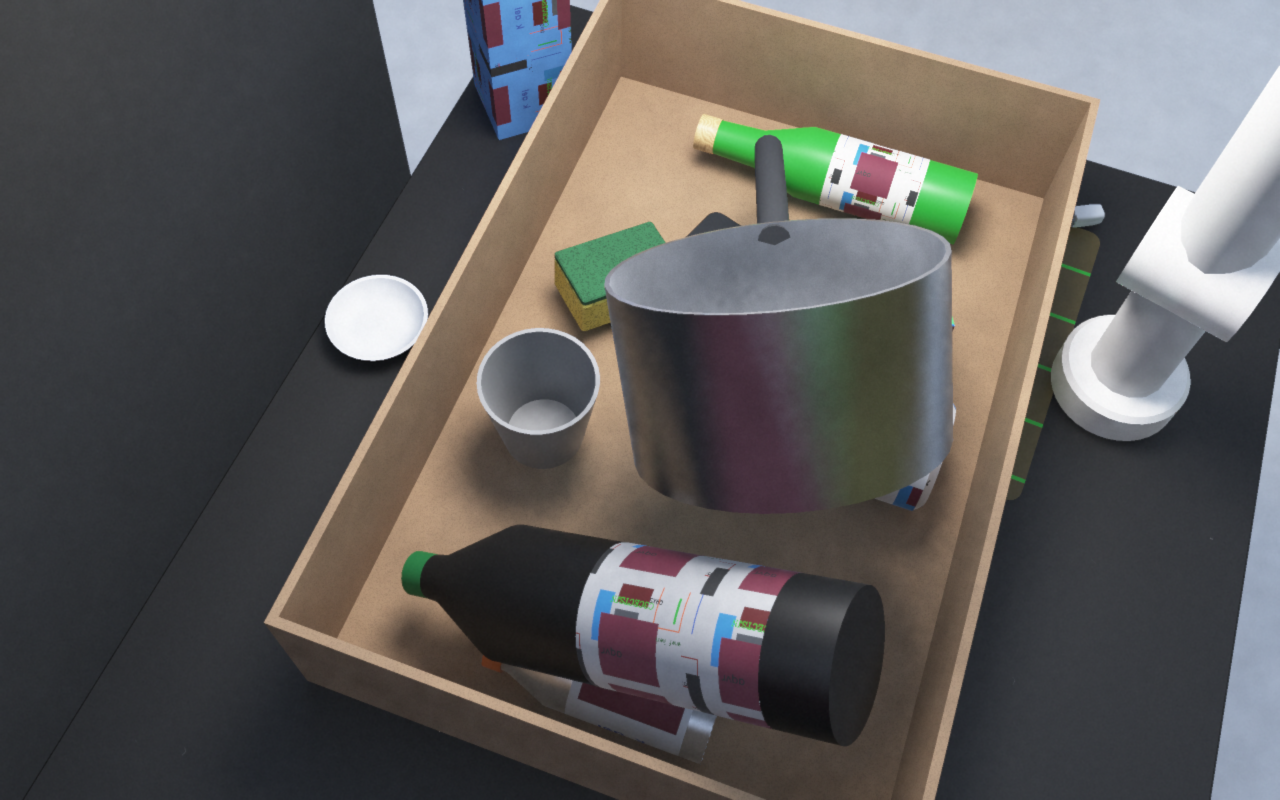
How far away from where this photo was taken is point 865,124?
1.044 meters

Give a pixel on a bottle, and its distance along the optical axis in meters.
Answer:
[853, 174], 0.982 meters

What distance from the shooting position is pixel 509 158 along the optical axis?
1055mm

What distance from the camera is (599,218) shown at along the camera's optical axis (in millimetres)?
1022

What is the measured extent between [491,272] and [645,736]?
1.177 ft

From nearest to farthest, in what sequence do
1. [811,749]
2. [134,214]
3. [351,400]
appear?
[811,749], [351,400], [134,214]

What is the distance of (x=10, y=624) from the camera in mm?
1028

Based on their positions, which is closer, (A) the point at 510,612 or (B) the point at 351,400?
(A) the point at 510,612

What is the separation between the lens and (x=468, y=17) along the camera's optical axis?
1012mm

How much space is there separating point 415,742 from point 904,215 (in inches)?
21.77

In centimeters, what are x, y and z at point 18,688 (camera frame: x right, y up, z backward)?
(-54.7, -25.4, -107.1)

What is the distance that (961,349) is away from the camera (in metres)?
0.967

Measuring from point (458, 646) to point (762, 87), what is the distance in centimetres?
54.0

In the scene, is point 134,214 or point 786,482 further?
point 134,214

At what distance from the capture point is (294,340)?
4.453ft

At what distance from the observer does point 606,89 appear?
106.7 cm

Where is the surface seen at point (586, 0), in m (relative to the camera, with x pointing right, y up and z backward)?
(-0.094, 0.700, -2.131)

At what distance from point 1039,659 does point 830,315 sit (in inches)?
14.51

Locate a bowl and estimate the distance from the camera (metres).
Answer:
[376,317], 0.968 metres
